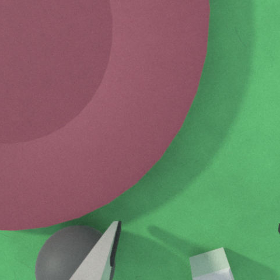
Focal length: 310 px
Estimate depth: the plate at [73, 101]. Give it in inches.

~6.2 in

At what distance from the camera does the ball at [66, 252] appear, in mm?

~146 mm

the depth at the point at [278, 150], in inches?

~6.4 in

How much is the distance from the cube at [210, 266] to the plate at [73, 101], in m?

~0.111 m

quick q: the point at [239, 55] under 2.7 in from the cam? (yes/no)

no

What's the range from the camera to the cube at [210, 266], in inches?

~6.5 in

